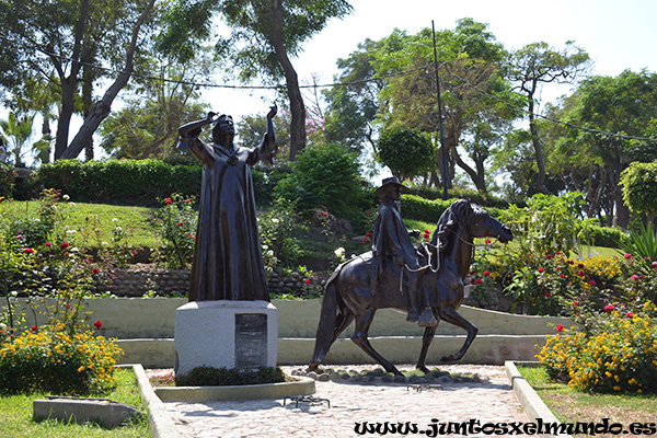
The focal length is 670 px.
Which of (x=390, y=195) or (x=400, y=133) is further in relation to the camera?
(x=400, y=133)

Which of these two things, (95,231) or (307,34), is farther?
(307,34)

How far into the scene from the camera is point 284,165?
82.2 feet

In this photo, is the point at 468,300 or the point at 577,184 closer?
the point at 468,300

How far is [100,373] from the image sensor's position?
8008 mm

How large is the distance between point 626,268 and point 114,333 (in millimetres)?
12167

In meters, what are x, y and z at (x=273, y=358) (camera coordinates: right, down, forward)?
(-0.76, 1.91, 9.15)

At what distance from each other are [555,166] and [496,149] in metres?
5.08

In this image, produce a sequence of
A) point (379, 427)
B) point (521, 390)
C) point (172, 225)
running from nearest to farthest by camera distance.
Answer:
point (379, 427) → point (521, 390) → point (172, 225)

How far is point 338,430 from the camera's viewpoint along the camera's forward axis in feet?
20.4

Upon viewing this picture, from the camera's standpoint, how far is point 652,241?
1677 cm

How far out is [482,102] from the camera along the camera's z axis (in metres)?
38.3

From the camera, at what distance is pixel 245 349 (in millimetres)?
8930

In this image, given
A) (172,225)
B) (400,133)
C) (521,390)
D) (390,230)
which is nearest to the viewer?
(521,390)

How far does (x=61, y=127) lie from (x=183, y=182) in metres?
12.1

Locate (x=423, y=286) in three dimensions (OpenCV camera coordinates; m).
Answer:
(1.43, 1.01, 10.09)

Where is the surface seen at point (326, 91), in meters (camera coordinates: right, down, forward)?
(-0.13, -10.32, 54.19)

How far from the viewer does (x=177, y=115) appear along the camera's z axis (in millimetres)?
42281

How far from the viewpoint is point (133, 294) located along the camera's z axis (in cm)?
1428

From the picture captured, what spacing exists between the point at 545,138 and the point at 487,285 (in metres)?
39.8

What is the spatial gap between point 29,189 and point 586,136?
109 feet

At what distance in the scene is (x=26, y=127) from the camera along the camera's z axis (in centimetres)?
4091

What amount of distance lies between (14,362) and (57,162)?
1476 centimetres
